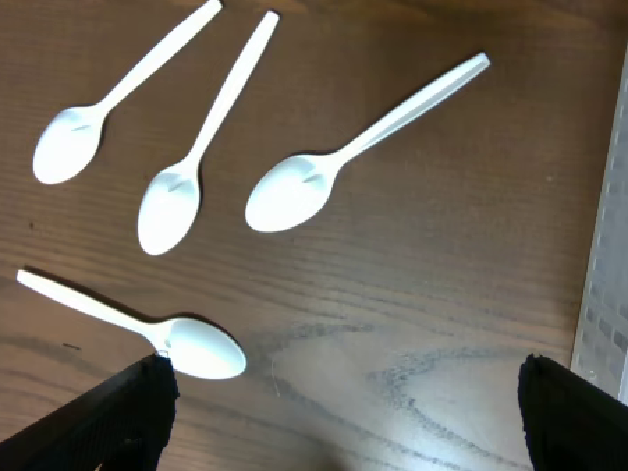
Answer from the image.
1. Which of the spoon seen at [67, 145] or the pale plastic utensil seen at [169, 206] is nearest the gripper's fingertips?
The pale plastic utensil
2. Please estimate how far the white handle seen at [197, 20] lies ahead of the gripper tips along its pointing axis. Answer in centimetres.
About 23.0 cm
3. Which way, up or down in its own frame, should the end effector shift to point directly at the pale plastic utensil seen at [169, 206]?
Down
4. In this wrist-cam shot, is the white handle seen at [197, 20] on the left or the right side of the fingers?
Left
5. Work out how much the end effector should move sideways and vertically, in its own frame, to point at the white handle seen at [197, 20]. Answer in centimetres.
Left by 8.9 cm and up by 6.1 cm
